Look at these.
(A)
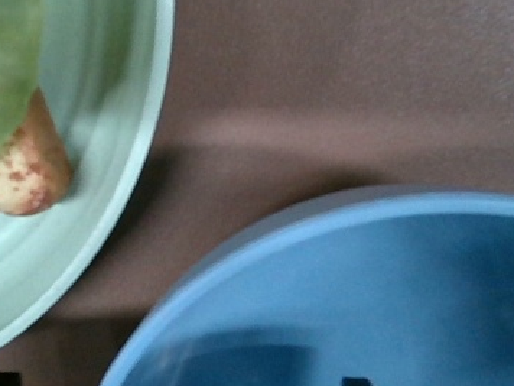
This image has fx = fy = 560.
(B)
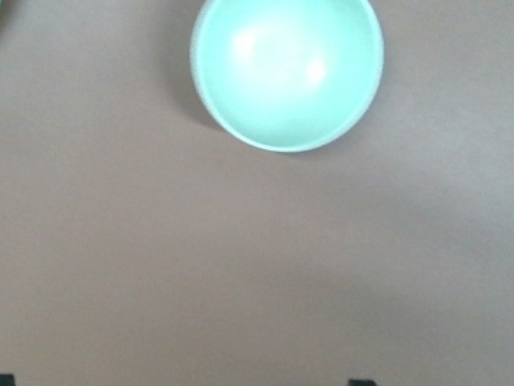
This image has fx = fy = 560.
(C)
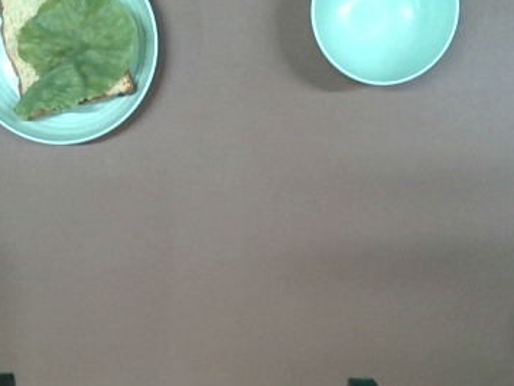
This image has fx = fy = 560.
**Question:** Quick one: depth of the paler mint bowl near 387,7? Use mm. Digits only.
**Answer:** 562

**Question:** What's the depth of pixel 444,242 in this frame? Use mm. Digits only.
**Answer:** 609

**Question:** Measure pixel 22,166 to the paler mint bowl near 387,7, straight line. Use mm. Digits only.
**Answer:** 407

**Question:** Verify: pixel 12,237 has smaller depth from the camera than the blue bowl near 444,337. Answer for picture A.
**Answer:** Yes.

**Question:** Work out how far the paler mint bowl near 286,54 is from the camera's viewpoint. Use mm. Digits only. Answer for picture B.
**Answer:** 445

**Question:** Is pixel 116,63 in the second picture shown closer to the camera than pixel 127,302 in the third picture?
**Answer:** Yes.

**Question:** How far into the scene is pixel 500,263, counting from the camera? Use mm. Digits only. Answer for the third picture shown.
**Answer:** 615

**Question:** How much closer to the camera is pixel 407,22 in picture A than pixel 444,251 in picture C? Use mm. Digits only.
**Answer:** 472

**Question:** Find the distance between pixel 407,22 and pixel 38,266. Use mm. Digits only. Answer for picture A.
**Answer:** 107

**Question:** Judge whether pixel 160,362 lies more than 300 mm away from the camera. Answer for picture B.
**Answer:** Yes.

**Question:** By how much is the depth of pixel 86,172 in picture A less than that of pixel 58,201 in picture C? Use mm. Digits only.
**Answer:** 456

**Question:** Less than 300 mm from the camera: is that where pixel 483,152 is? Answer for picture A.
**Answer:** Yes.

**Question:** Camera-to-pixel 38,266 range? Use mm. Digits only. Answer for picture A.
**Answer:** 130

